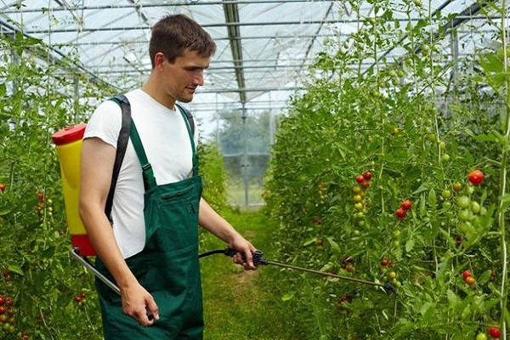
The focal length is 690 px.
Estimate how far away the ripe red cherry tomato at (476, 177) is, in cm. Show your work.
Endpoints: (467, 177), (484, 177)
Physical size ≈ 3.8 cm
Size in pixels = 484 - 467 = 17 px
Depth = focal length × physical size / size in pixels = 690 × 3.8 / 17 = 154.2 cm
